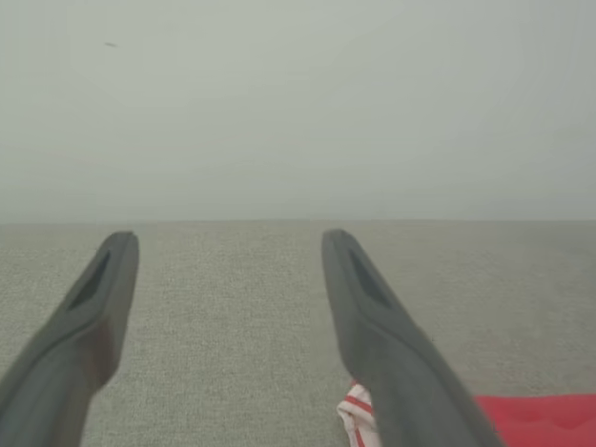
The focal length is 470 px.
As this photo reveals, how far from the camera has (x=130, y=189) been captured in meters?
0.612

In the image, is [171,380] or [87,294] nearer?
[87,294]

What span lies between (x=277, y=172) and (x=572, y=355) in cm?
40.8

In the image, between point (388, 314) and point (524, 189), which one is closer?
point (388, 314)

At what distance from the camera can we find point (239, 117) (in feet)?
1.966

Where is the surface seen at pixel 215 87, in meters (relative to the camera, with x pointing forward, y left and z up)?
(0.577, 0.103, 0.172)

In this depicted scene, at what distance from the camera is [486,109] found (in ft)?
2.176

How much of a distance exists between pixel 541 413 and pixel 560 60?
538 mm

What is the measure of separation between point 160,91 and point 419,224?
346 mm

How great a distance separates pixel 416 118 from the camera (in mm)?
648

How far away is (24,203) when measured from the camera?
592mm

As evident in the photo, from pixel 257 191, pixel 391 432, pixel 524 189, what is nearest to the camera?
pixel 391 432

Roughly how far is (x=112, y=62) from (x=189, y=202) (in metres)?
0.206

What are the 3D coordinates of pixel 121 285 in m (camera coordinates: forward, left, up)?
(0.087, 0.034, -0.012)

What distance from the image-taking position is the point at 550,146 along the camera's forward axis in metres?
0.709

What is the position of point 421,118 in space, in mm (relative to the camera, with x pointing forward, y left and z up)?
(650, -165, 143)

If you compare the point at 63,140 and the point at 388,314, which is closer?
the point at 388,314

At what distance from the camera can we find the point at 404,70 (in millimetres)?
616

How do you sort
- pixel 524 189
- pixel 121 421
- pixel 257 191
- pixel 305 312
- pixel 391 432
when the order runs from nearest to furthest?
1. pixel 391 432
2. pixel 121 421
3. pixel 305 312
4. pixel 257 191
5. pixel 524 189

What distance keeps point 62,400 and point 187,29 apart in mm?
550

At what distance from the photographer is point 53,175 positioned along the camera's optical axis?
22.98 inches

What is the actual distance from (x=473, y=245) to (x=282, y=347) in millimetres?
253

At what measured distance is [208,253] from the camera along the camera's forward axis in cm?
41.9
